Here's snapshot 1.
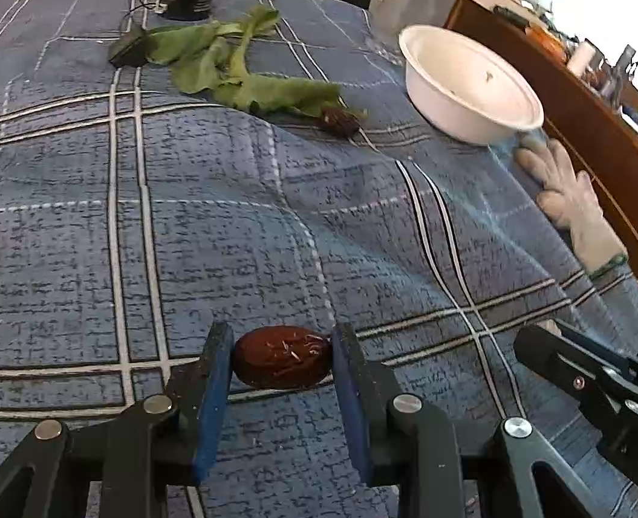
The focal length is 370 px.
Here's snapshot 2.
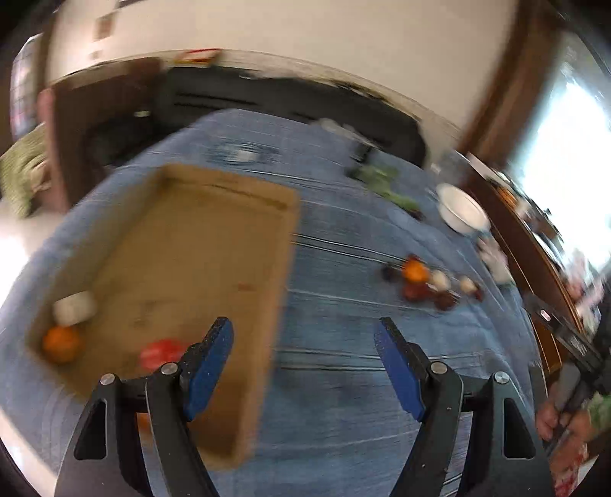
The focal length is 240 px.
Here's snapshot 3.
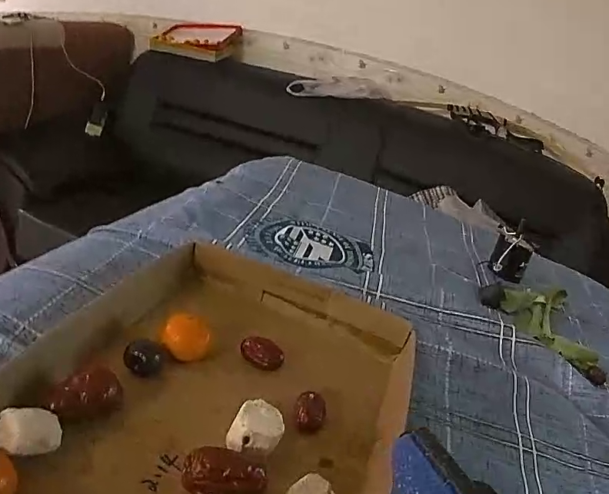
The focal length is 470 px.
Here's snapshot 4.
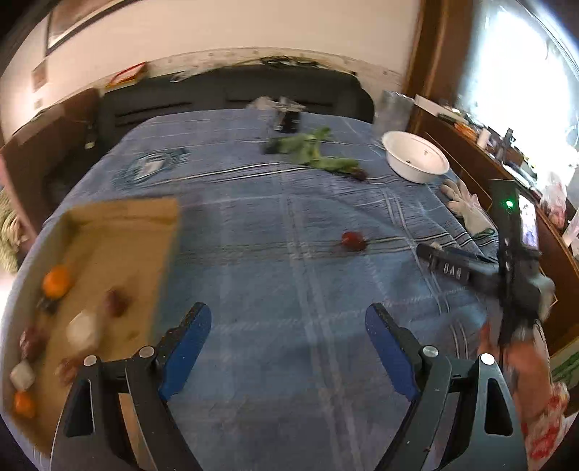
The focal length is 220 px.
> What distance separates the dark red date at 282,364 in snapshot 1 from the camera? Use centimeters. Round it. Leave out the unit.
11
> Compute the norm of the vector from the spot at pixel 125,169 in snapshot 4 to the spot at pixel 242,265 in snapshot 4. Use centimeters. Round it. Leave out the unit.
33
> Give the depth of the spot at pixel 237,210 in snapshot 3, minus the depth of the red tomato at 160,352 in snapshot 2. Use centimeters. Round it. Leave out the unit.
44
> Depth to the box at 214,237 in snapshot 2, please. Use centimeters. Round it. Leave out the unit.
25
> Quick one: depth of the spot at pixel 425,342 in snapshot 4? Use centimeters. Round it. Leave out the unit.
17
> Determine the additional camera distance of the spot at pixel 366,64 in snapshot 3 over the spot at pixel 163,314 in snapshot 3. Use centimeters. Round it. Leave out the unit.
127
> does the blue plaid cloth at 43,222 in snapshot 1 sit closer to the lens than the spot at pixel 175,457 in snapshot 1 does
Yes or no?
No
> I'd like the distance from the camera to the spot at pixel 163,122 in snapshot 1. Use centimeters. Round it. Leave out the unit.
18
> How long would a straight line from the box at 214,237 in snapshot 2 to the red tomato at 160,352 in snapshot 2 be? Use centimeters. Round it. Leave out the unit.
15
